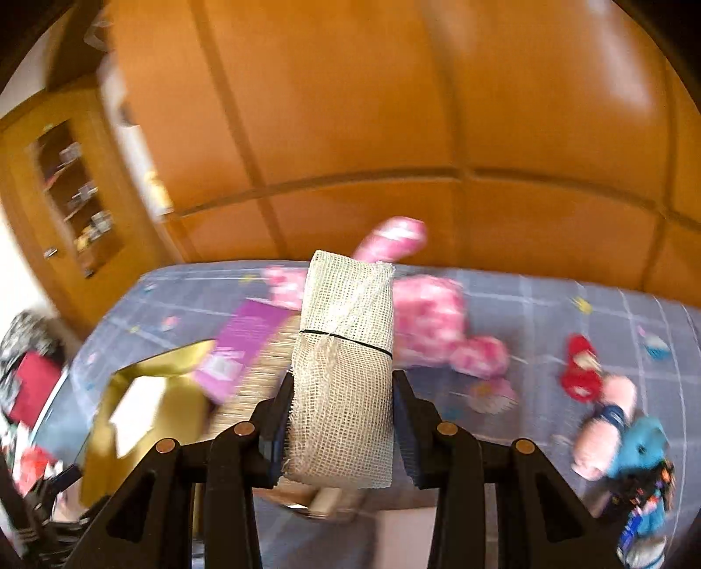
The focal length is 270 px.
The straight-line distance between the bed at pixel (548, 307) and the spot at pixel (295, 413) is 370 millimeters.
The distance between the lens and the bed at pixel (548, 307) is 298 millimeters.
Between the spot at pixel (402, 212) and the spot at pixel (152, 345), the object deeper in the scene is the spot at pixel (152, 345).
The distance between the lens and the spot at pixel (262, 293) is 477 millimeters.
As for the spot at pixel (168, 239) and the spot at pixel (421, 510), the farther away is the spot at pixel (168, 239).
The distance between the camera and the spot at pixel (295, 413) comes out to 89 millimeters.
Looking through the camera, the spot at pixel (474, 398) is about 249 millimeters away.
